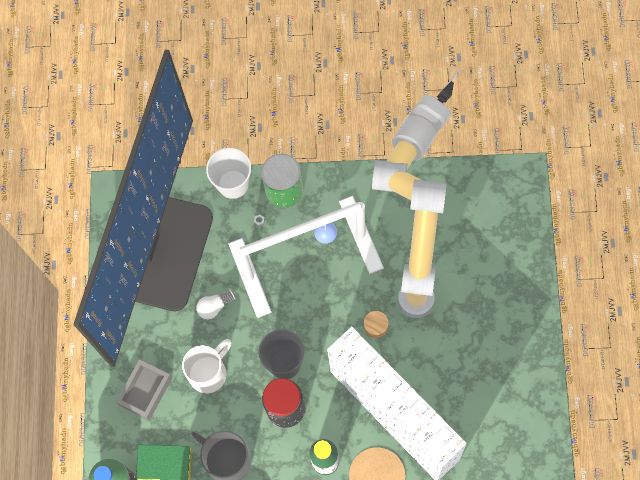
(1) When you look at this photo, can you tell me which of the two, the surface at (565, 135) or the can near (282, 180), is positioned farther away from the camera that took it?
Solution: the surface at (565, 135)
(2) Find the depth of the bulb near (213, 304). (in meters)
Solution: 2.49 m
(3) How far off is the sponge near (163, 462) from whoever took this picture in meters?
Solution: 2.41 m
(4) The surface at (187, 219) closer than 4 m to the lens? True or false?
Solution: true
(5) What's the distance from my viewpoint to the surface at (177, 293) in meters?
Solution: 2.53 m
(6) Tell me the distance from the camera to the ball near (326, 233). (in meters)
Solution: 2.44 m
